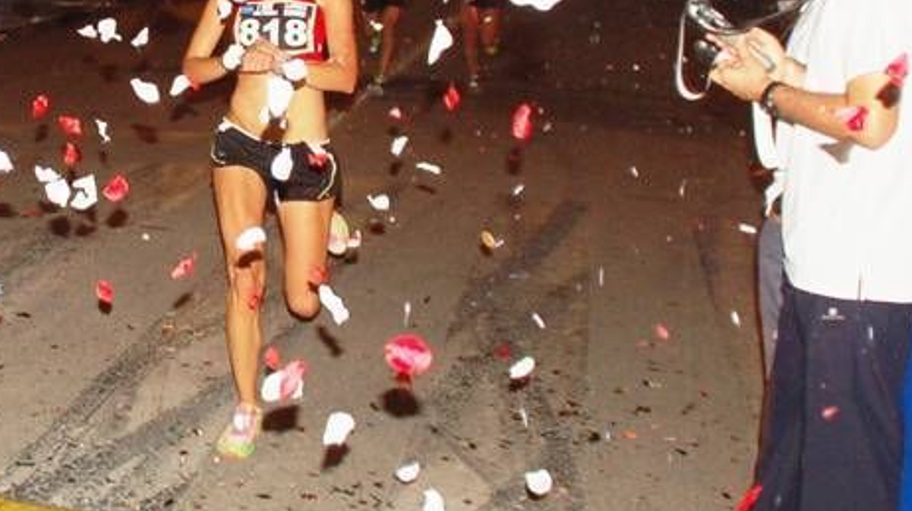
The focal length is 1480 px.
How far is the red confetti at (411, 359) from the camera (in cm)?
619.1
